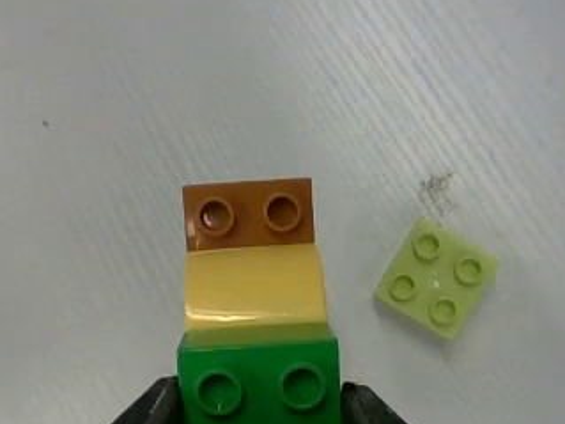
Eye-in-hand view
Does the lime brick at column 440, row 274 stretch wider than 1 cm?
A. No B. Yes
B. Yes
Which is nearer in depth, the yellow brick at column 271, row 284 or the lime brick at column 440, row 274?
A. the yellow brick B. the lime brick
A. the yellow brick
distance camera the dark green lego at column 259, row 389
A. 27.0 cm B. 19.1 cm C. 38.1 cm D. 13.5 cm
D. 13.5 cm
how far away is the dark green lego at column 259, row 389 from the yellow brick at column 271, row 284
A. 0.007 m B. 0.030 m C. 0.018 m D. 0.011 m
B. 0.030 m
